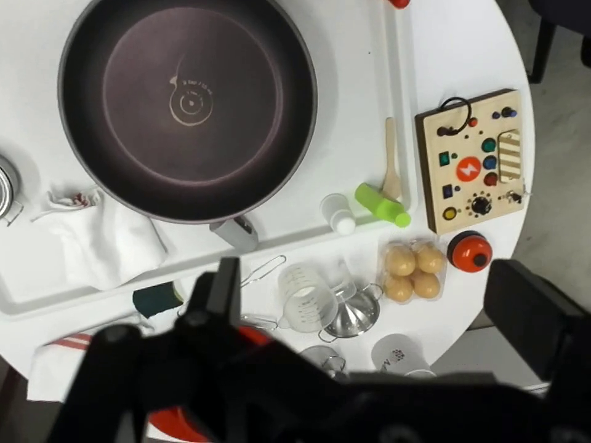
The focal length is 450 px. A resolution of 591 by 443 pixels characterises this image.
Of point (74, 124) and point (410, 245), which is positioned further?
point (410, 245)

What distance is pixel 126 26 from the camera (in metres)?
0.544

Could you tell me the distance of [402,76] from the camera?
0.622m

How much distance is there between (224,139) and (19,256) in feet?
1.119

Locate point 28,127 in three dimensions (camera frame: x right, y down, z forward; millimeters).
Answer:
(-346, -123, 572)

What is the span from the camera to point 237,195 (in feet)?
2.052

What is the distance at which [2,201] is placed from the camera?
56.5cm

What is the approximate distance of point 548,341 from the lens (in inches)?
5.11

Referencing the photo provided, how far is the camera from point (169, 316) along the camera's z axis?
27.89 inches

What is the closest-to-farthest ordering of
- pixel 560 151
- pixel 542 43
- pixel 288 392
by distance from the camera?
pixel 288 392
pixel 542 43
pixel 560 151

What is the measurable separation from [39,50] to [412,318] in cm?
69.8

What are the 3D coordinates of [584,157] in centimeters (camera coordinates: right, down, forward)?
(100.1, -22.3, 161.5)

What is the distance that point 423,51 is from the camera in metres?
0.631

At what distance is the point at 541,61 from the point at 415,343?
995 millimetres

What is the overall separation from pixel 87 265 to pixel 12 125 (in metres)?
0.206

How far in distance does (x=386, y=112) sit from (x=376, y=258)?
236 mm

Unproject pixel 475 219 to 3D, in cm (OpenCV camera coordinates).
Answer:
(27.7, -0.2, 71.0)

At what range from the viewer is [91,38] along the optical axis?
52.8 cm

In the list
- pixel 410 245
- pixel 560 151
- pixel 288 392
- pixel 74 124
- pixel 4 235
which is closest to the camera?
pixel 288 392

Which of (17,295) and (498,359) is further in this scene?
(498,359)

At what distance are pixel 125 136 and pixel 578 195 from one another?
1649mm

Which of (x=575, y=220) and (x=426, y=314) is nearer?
(x=426, y=314)

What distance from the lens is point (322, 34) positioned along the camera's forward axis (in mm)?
597
